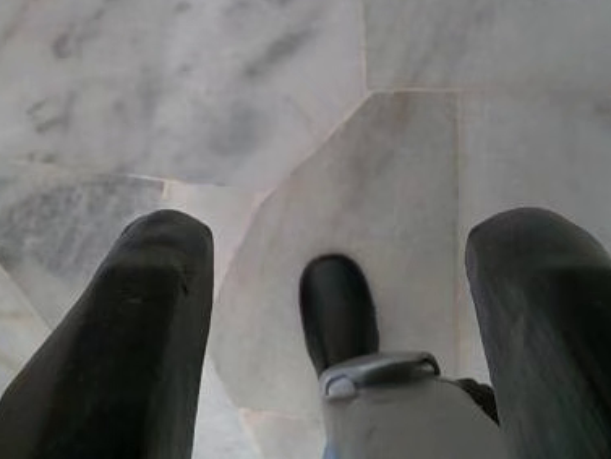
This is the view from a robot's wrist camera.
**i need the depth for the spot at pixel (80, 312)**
Approximately 7.1 cm.

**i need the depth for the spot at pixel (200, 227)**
10.0 cm or so.

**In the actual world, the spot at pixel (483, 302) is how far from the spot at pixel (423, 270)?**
approx 55.6 cm

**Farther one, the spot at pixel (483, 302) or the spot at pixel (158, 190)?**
I think the spot at pixel (158, 190).

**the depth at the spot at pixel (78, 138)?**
It's roughly 64.7 cm from the lens.

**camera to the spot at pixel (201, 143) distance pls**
64.4 cm.

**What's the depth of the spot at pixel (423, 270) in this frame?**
It's about 64.6 cm away.

